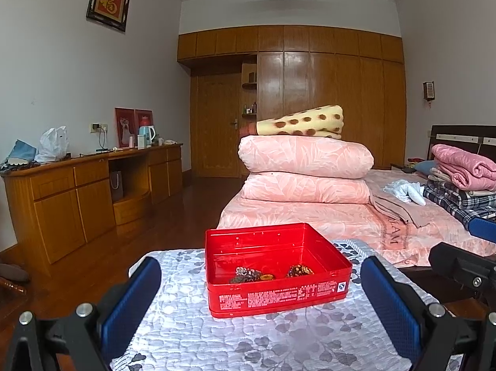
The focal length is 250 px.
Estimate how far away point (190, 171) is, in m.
4.224
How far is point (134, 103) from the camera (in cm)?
254.8
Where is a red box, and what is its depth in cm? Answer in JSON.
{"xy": [278, 247], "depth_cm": 58.9}
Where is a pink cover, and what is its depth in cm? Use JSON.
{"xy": [291, 153], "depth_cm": 110.3}
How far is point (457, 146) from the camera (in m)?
1.859
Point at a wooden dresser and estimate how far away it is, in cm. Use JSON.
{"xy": [64, 213], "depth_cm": 119.3}
